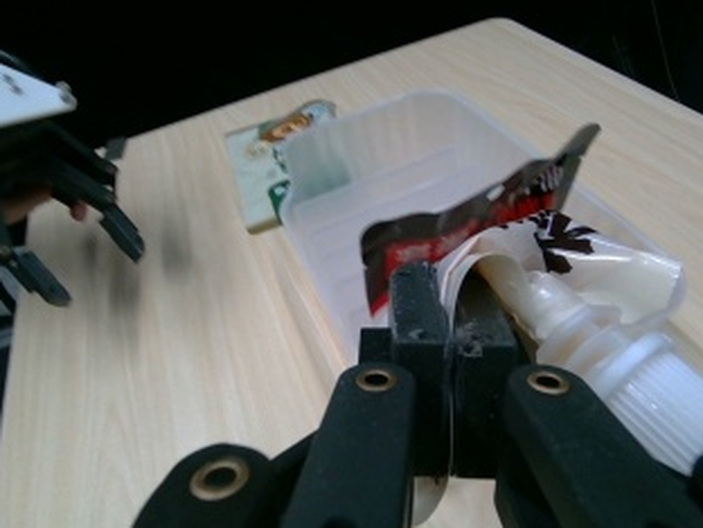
Find the distance between the spot at pixel (84, 445) and the camera. I need it in centimeters.

30.9 centimetres

Camera distance of the spot at pixel (402, 339)? I need it in centimeters.

7.5 centimetres

Estimate the distance that separates the spot at pixel (350, 100) and the spot at pixel (84, 445). I need it in centimeters.

41.8 centimetres

How far back from the lens is the spot at pixel (307, 247)? I need it in centimeters.

32.3 centimetres

